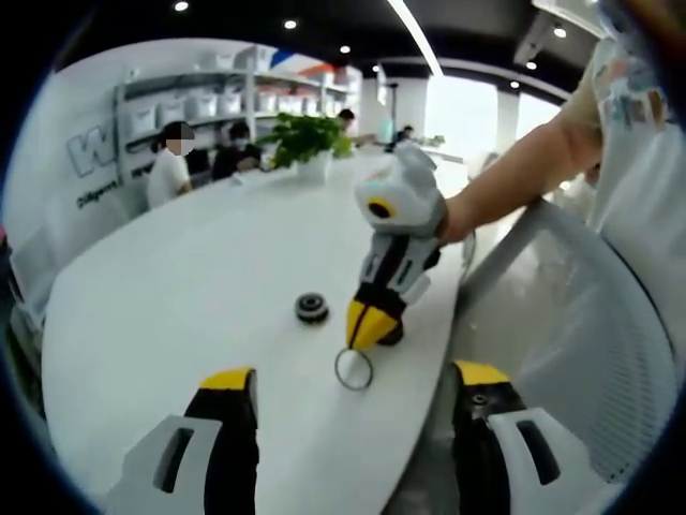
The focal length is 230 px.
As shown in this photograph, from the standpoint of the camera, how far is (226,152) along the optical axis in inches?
65.39

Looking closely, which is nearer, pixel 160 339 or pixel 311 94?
pixel 160 339

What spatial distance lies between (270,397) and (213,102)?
252.4 centimetres

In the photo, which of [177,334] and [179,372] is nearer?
[179,372]

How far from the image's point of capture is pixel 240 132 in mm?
1585

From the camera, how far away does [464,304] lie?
33.5 cm

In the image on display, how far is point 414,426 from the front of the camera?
16.8cm

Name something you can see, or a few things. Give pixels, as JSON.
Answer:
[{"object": "wall lettering", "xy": [91, 150]}]

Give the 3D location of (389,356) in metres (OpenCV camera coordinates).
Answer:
(0.044, 0.103, 0.237)

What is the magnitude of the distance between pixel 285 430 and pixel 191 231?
57.5 centimetres

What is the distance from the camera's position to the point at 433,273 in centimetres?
36.8

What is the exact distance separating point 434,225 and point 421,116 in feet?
18.413

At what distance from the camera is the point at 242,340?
247 mm

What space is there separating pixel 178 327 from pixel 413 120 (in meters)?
5.747

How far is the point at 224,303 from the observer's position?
11.79 inches

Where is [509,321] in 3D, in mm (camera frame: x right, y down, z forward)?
(208, 74, 237)

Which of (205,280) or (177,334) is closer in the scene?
(177,334)

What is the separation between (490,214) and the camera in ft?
0.792
